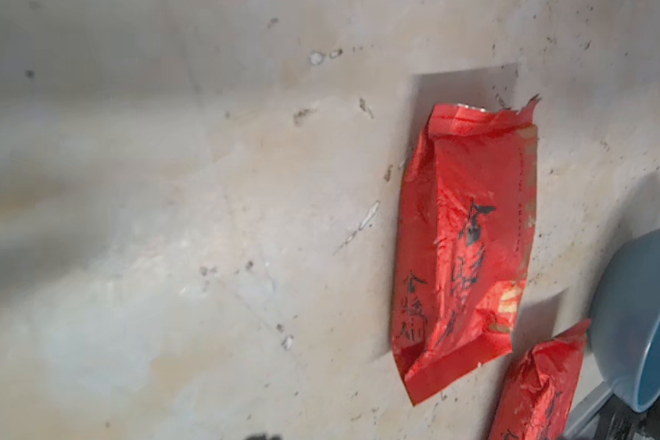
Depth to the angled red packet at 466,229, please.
16.6 cm
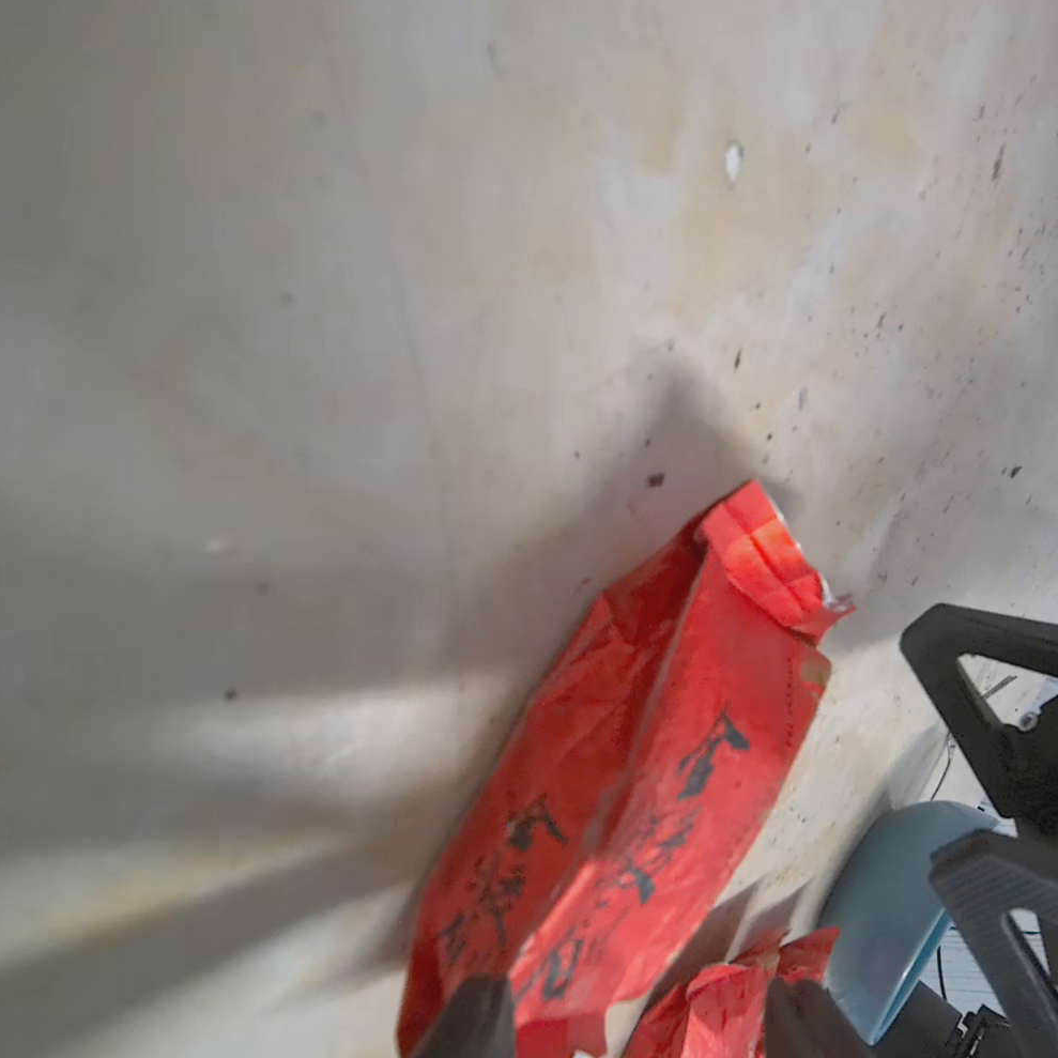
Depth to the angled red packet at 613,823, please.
9.2 cm
